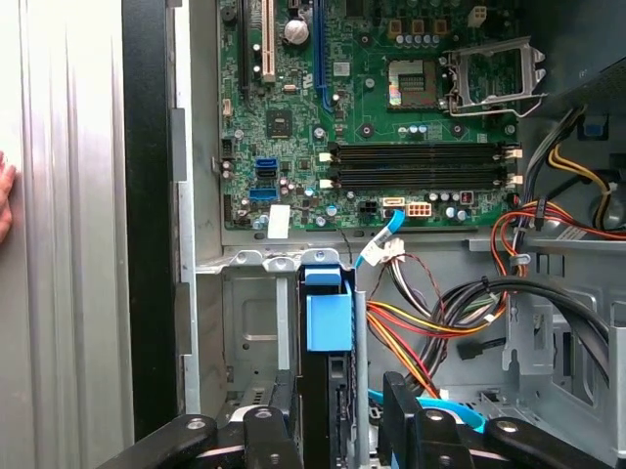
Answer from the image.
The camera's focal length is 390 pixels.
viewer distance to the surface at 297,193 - 31cm.
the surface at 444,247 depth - 33cm.
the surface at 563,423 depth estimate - 27cm.
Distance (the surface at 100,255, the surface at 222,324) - 13cm.
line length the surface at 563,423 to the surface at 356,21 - 34cm.
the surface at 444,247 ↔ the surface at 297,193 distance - 13cm.
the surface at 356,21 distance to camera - 32cm.
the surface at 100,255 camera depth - 34cm.
